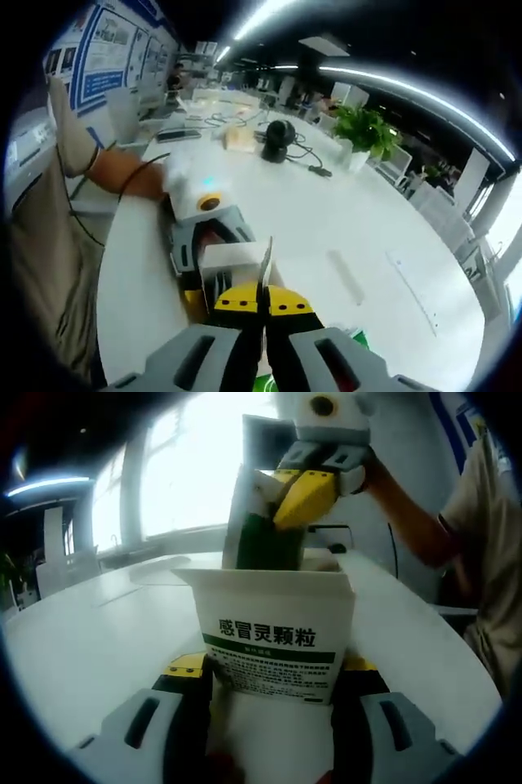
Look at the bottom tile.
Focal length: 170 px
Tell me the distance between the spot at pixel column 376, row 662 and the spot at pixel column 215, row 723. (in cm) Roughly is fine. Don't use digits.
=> Fourteen centimetres
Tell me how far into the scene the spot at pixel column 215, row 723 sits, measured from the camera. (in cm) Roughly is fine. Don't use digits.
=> Eight centimetres
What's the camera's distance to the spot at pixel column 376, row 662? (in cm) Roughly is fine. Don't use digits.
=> Twelve centimetres
